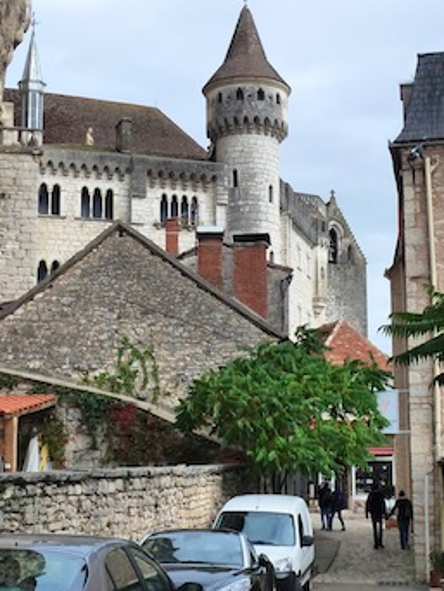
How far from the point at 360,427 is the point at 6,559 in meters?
13.4

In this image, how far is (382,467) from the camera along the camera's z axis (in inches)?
1775

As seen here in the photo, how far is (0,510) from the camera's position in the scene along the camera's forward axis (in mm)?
9969

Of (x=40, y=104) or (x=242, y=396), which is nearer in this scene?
(x=242, y=396)

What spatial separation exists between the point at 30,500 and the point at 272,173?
54867 millimetres

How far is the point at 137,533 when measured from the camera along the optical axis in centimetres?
1415

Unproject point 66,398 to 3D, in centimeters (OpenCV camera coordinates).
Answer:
(-305, 202, 1891)

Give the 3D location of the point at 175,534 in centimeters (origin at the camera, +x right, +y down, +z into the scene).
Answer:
(-54, 279, 1118)

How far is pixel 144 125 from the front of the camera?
6843 cm

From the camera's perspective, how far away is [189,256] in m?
51.3

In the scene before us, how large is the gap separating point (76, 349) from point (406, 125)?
8.46 metres

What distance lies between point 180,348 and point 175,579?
448 inches

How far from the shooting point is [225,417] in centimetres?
1856

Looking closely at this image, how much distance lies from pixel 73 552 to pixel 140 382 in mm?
14570

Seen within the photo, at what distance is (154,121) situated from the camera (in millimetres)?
69476

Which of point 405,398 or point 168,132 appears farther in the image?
point 168,132

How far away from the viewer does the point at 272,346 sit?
1994cm

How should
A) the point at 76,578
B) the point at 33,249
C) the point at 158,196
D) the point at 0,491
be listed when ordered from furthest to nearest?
the point at 158,196, the point at 33,249, the point at 0,491, the point at 76,578

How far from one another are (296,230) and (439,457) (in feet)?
173

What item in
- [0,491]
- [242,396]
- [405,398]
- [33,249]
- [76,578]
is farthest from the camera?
[33,249]

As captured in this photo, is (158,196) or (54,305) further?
(158,196)

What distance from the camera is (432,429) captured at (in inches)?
725

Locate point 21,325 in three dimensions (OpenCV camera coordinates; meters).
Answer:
(-4.34, 0.66, 20.93)
